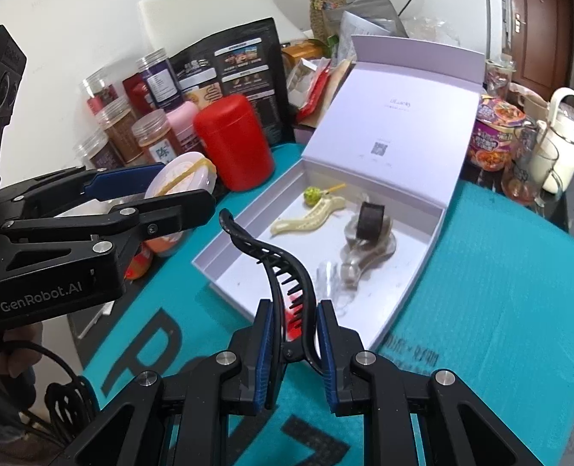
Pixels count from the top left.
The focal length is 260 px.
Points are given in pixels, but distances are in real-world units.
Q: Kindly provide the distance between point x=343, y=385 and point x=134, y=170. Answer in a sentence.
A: That's roughly 16.2 cm.
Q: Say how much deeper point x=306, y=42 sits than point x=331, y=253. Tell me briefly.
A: 20.5 cm.
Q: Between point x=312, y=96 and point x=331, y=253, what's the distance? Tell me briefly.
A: Roughly 28.2 cm in a straight line.
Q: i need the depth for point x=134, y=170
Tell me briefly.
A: Looks like 14.5 cm.
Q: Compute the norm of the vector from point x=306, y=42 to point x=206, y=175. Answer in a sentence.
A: I get 60.9 cm.
